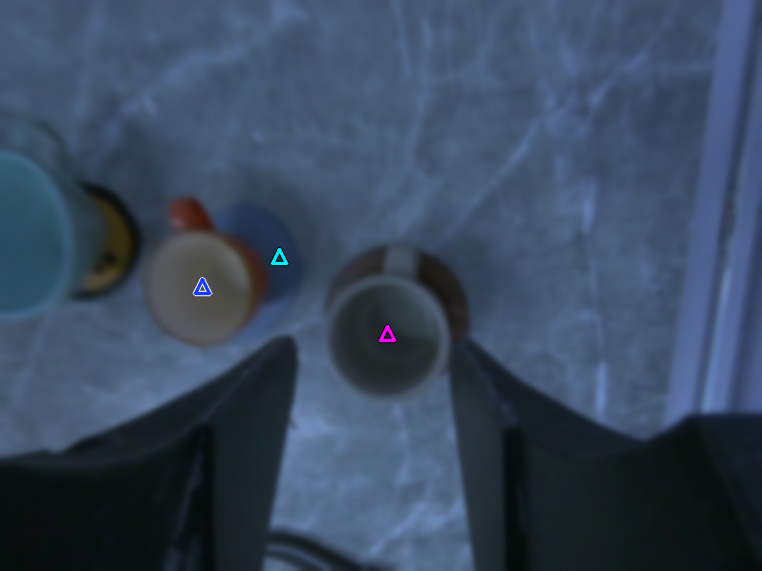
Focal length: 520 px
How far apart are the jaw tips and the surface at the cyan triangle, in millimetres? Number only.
199
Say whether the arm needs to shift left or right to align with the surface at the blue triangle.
left
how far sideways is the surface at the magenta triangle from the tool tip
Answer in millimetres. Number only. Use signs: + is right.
2
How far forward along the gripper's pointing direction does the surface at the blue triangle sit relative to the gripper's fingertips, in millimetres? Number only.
99
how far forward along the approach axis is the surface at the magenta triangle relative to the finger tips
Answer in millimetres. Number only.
99
